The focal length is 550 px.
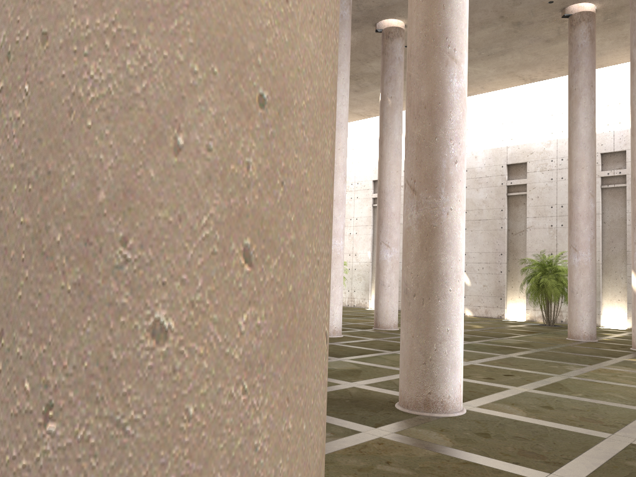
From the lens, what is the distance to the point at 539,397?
7983mm

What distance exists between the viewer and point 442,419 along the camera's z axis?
255 inches

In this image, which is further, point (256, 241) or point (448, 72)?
point (448, 72)

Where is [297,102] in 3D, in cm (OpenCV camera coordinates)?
(-4, -24, 98)

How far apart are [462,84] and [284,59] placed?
660cm

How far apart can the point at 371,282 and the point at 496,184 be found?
9003mm

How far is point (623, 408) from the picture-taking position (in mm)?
7391

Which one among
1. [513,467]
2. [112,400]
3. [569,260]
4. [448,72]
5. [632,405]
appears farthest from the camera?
[569,260]

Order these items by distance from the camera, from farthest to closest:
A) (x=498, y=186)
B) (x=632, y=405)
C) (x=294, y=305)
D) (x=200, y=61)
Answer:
(x=498, y=186) > (x=632, y=405) > (x=294, y=305) > (x=200, y=61)

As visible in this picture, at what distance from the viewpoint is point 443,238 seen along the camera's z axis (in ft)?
22.3

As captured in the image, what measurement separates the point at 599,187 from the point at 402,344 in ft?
65.8

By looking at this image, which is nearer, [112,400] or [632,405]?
[112,400]

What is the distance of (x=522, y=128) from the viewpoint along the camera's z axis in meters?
26.0

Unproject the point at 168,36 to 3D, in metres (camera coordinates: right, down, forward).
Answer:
(-0.23, -0.31, 0.84)

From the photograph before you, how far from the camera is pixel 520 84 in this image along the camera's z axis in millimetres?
24399

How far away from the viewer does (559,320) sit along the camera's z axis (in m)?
24.2

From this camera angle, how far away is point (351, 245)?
107 feet

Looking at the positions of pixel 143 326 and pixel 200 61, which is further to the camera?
pixel 200 61

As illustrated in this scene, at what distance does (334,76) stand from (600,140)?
25776 mm

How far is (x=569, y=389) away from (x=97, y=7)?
9323mm

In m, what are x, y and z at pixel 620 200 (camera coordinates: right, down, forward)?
(12.67, -1.60, 23.04)

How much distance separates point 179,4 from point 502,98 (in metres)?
28.5

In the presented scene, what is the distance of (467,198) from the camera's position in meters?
27.6
